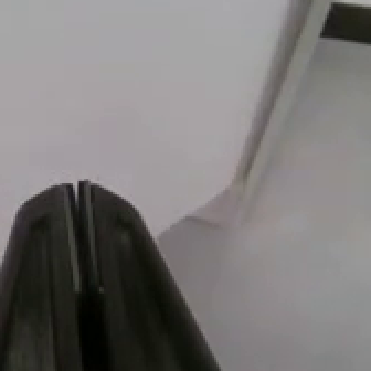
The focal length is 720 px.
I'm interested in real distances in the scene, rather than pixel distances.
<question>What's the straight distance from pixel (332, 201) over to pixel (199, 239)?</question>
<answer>~18.6 centimeters</answer>
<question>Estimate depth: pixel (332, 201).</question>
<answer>~105.7 centimeters</answer>
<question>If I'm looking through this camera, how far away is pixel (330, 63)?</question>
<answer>~111.5 centimeters</answer>
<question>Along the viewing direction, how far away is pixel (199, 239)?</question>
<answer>~103.4 centimeters</answer>
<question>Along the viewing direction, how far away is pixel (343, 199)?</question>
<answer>~105.9 centimeters</answer>
